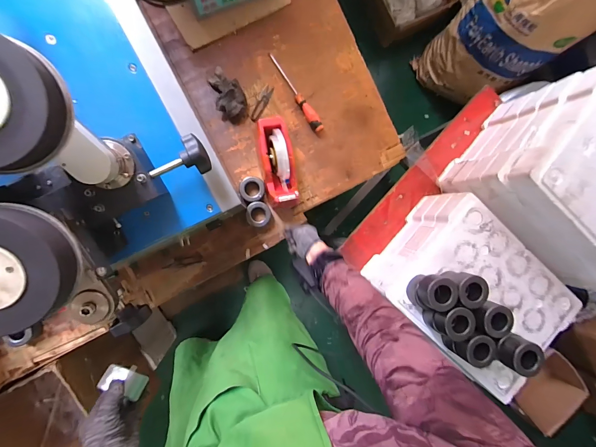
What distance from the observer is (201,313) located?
134.1cm

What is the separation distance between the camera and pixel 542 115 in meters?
0.608

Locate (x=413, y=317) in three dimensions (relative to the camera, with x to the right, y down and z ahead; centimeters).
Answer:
(23.6, 19.2, 60.4)

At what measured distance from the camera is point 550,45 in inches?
38.68

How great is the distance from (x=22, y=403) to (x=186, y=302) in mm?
580

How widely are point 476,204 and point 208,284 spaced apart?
3.669 ft

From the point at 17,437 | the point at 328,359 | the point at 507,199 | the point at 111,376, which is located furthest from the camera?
the point at 328,359

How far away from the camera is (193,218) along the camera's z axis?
547 millimetres

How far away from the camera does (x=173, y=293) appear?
735mm

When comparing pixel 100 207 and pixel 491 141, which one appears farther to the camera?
pixel 491 141

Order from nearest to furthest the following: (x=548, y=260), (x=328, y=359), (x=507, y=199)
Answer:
(x=507, y=199) → (x=548, y=260) → (x=328, y=359)

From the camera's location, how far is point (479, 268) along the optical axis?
2.029ft

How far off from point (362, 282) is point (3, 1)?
705 mm

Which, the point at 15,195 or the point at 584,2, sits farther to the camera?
the point at 584,2

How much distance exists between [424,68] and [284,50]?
921 mm

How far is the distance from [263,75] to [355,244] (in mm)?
481

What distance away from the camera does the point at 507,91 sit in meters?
1.228

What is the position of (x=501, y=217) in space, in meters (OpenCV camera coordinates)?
(0.453, -0.013, 0.658)

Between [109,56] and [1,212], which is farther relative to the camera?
[109,56]

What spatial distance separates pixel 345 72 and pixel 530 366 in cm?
73.9

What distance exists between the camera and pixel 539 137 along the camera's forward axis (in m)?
0.573

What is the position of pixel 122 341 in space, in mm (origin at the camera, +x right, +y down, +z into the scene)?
(-536, 361, 905)

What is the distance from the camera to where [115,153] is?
431mm
